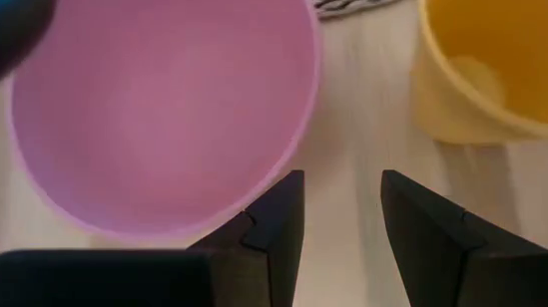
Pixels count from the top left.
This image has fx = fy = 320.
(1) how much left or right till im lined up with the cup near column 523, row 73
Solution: 10.1 cm to the right or so.
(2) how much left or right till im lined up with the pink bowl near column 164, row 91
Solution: 10.6 cm to the left or so.
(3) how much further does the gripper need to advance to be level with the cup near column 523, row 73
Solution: I'd say 7.6 cm.
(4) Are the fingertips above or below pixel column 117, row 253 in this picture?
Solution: The fingertips appear above pixel column 117, row 253 in the picture.
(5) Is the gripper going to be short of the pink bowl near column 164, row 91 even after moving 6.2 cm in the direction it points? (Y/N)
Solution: Y
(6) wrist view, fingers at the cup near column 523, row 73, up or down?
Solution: Up from the camera's view.
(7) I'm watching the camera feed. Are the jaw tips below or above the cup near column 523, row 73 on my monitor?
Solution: In the frame, the jaw tips are below the cup near column 523, row 73.
